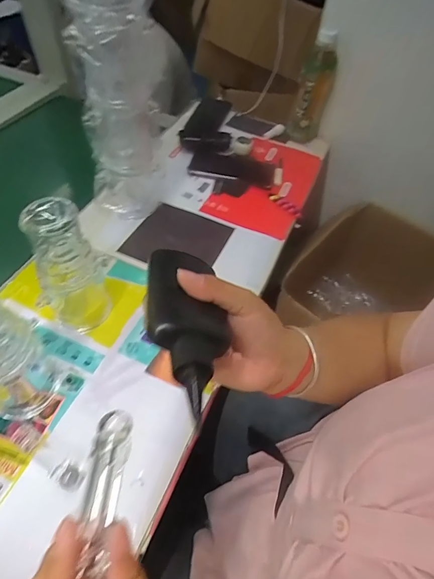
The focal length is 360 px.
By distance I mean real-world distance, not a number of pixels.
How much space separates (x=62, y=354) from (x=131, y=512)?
7.97 inches

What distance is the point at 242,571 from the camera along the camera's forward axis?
0.391m

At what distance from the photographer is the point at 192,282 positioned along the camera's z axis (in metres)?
0.246

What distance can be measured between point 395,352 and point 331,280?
2.192 feet

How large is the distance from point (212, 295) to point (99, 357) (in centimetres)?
26.3

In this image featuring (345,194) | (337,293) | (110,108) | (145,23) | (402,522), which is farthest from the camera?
(337,293)

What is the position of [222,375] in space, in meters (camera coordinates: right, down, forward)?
(0.004, 0.064, 0.267)

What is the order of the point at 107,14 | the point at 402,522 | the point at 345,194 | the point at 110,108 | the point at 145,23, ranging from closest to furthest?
the point at 402,522 → the point at 107,14 → the point at 145,23 → the point at 110,108 → the point at 345,194

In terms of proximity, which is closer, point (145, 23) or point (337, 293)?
point (145, 23)

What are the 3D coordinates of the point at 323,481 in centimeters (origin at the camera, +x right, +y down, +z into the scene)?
(8.3, 15.1, 28.1)

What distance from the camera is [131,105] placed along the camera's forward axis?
457mm

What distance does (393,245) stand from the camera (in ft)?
3.090

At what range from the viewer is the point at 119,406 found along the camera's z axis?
1.360 feet

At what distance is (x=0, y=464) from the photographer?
0.377 m

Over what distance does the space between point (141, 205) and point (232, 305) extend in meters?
0.412

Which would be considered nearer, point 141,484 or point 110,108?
point 141,484

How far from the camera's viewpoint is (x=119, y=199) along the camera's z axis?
57.4 centimetres

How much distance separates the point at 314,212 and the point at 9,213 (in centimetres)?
71.6

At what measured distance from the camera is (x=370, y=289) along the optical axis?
3.555 feet

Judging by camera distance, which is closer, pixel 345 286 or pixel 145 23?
pixel 145 23

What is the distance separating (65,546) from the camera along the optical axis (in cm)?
17.4

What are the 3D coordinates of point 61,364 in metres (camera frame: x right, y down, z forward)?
(-0.193, 0.093, 0.445)

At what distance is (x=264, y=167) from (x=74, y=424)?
56.6 cm
